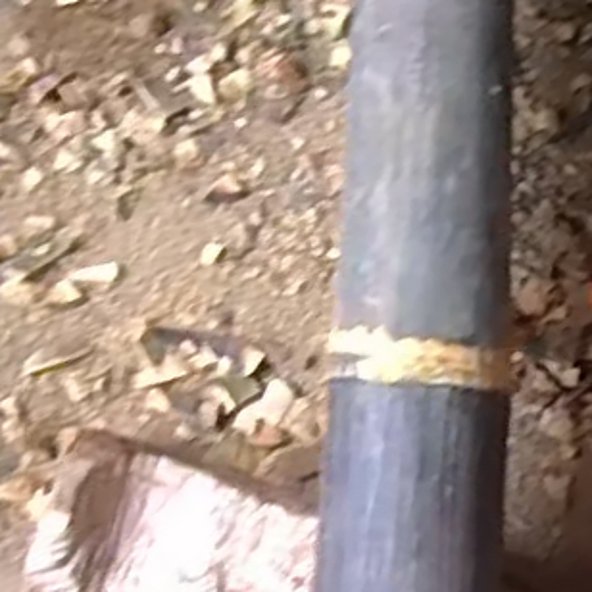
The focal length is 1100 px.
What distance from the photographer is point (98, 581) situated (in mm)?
443

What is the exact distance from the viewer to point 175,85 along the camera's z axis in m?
0.514

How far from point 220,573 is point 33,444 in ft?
0.360

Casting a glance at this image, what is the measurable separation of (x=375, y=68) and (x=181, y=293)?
14.6 centimetres

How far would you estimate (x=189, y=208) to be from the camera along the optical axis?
0.509 meters

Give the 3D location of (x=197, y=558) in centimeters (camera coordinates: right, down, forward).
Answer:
(-3.7, 9.8, 44.1)

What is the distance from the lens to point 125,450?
0.452 meters

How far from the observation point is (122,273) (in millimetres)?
506

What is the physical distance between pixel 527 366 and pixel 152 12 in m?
0.240

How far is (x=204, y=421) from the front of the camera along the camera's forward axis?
1.620 ft

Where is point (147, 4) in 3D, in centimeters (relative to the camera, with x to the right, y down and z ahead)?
(-7.1, -13.9, 52.1)

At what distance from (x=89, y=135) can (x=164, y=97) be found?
0.125ft

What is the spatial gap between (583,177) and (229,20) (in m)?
0.183

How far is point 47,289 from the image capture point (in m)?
0.505

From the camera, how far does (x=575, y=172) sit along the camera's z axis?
501mm

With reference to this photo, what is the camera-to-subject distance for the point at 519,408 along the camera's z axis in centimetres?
49.0

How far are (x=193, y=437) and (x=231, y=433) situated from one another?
0.054ft

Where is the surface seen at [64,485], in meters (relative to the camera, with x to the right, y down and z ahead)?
(-0.085, 0.069, 0.432)
